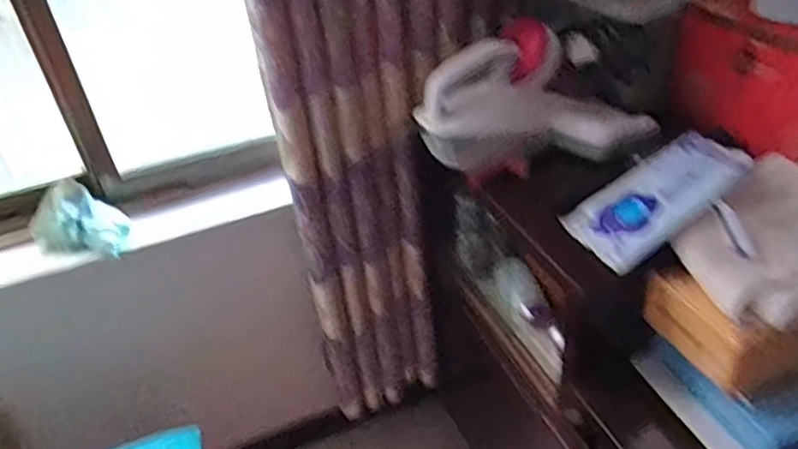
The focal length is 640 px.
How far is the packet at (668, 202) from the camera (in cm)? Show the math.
Edges: (590, 251), (739, 150)
Real size ≈ 22.5 cm
Size in the image = √((739 - 590)² + (251 - 150)²) = 180 px
Distance = focal length × real size / size in the image = 640 × 22.5 / 180 = 80.0 cm
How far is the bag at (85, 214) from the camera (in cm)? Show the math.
Edges: (29, 223), (131, 223)
Real size ≈ 18.6 cm
Size in the image = 131 - 29 = 102 px
Distance = focal length × real size / size in the image = 640 × 18.6 / 102 = 116.7 cm
